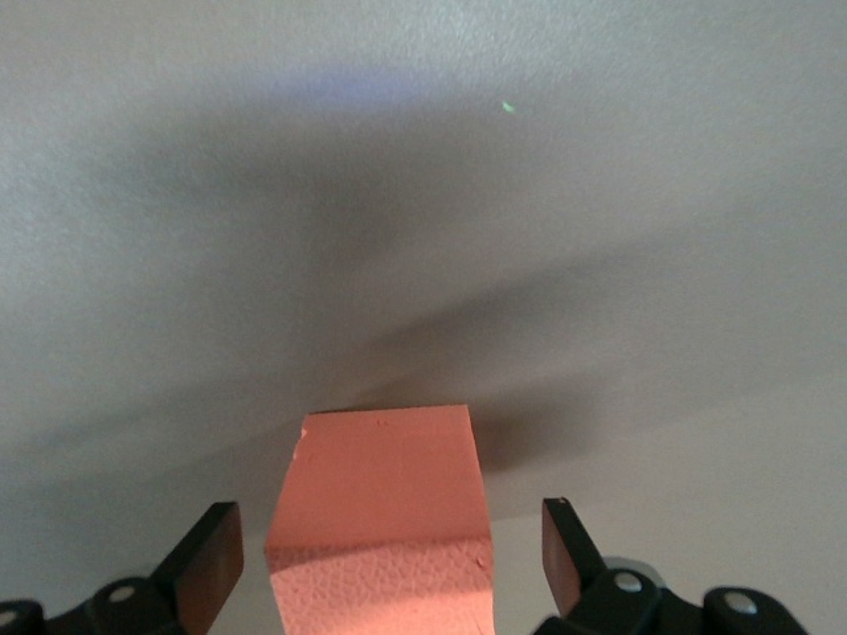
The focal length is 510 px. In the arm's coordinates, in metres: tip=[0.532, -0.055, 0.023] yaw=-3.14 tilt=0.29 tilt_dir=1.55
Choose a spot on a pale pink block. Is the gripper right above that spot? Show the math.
Pale pink block: at (377, 549)
Spot straight below the gripper: (392, 505)
Error right in the picture: about -0.002 m
Error up in the picture: about 0.016 m, ignoring height (the point only appears below the landing spot because of the viewpoint)
Picture right, in the arm's axes = (cos(yaw), sin(yaw)) = (cos(-3.14), sin(-3.14)) = (-1.000, -0.002)
Picture up, in the arm's axes = (-sin(yaw), cos(yaw)) = (0.002, -1.000)
Move = error right * picture right + error up * picture up = -0.002 * (-1.000, -0.002) + 0.016 * (0.002, -1.000) = (0.002, -0.016) m
Target = tip + move = (0.532, -0.055) + (0.002, -0.016) = (0.534, -0.071) m
Distance to move = sqrt(0.002^2 + (-0.016)^2) = 0.016 m
Lined up (within 0.02 m)? 0.016 < 0.02, so yes
